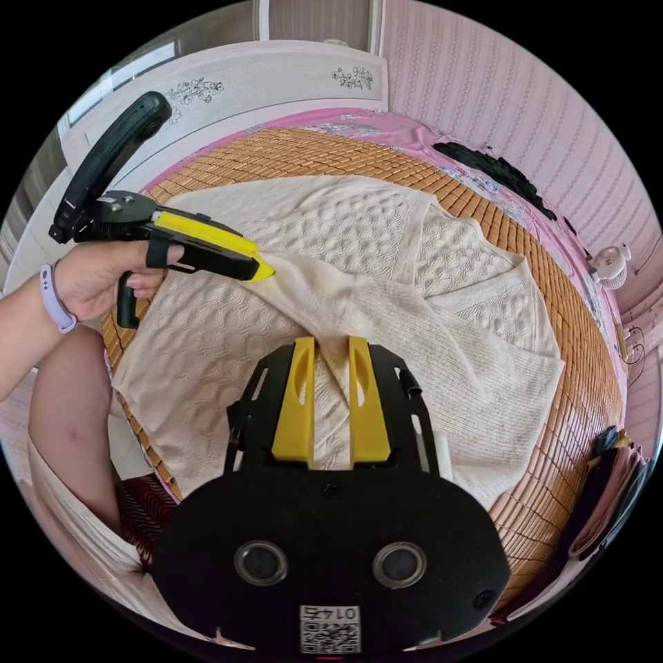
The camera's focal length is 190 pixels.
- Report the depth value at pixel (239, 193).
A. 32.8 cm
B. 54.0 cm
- A.
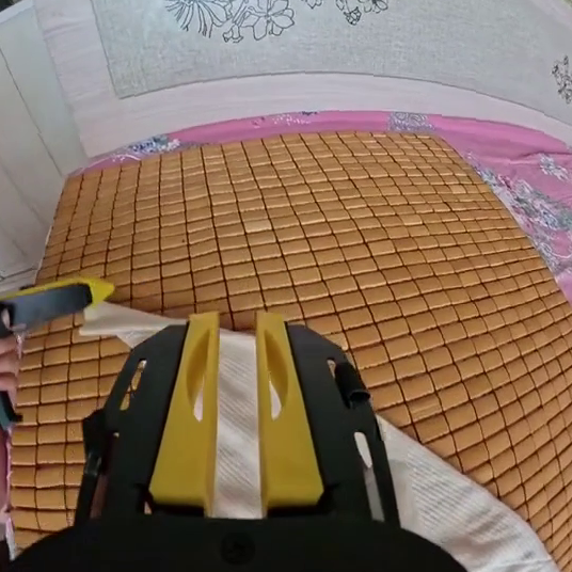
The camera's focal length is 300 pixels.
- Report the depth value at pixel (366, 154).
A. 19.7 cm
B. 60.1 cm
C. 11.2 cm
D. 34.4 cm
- B.
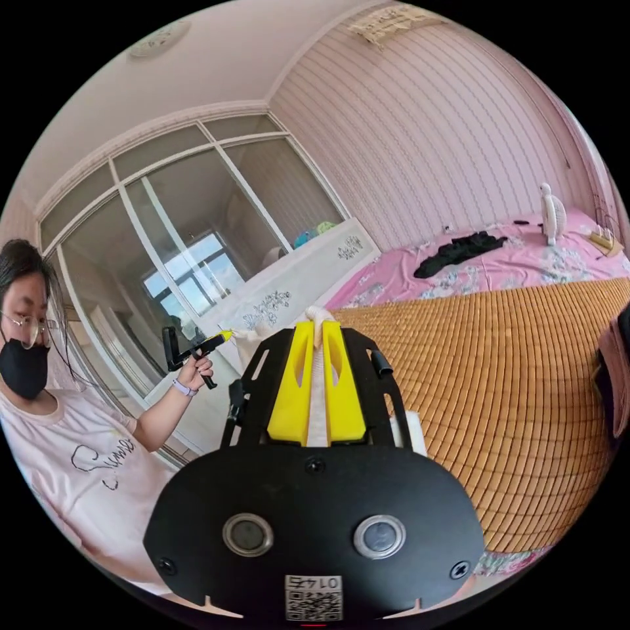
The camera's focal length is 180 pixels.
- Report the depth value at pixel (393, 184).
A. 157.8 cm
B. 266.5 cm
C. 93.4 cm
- A.
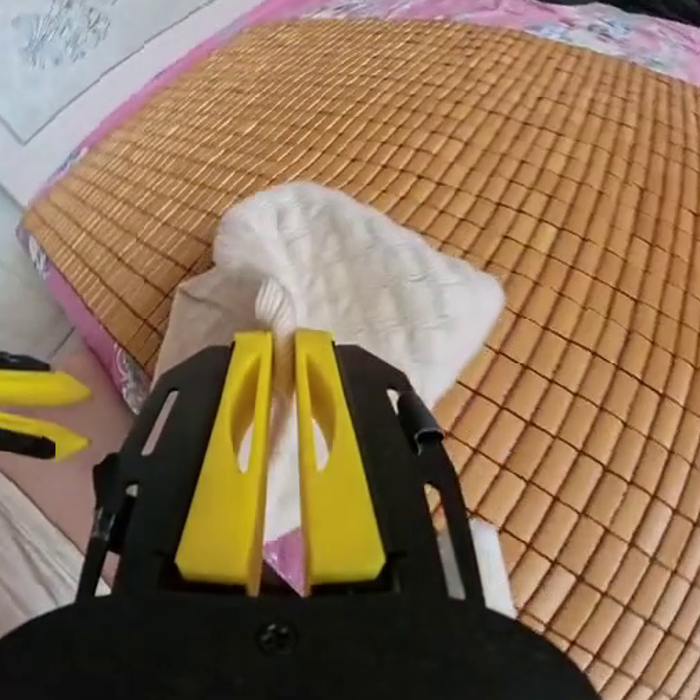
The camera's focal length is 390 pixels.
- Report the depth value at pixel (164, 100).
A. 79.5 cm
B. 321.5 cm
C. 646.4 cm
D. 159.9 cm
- A.
